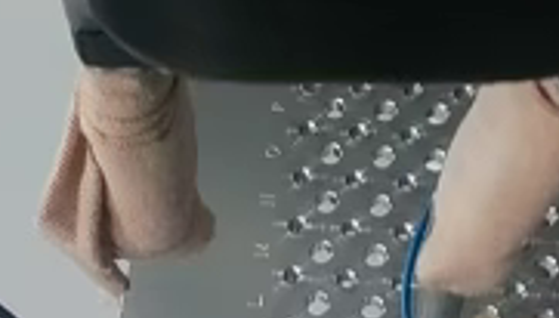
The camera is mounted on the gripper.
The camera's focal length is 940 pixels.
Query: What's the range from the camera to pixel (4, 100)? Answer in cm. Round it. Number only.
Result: 39
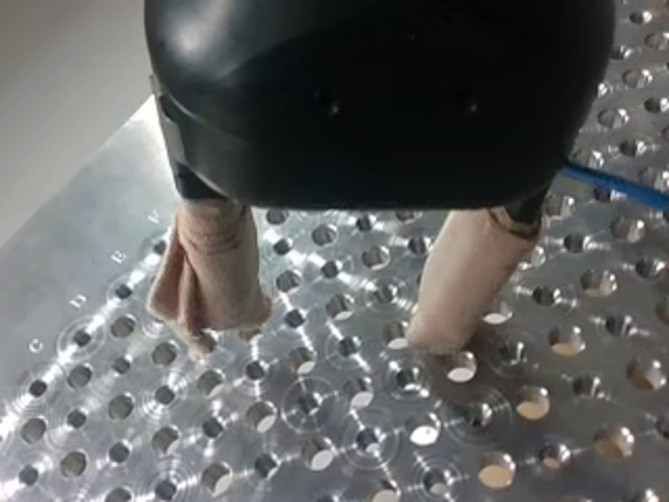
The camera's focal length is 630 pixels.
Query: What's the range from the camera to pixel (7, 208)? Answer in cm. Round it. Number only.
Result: 128
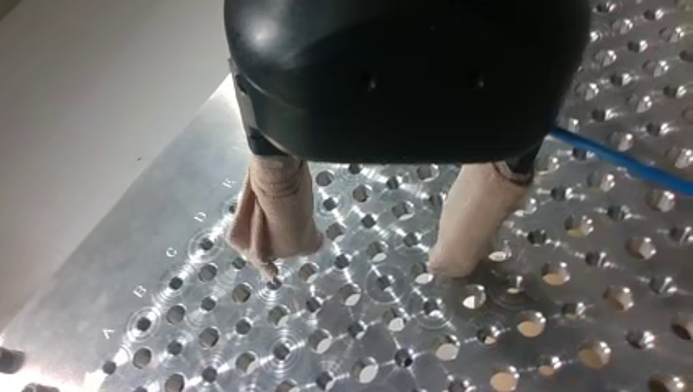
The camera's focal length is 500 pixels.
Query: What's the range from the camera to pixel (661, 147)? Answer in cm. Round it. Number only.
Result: 18
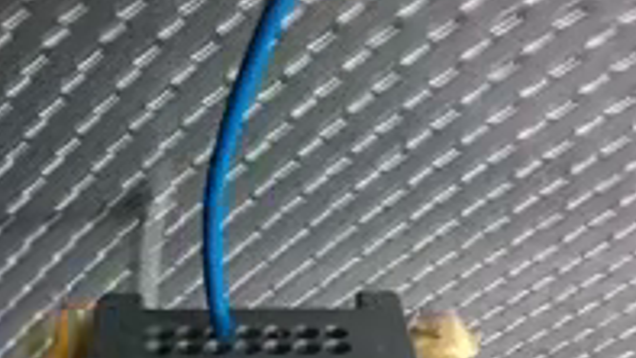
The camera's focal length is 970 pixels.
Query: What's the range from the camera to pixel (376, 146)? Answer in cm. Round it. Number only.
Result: 36
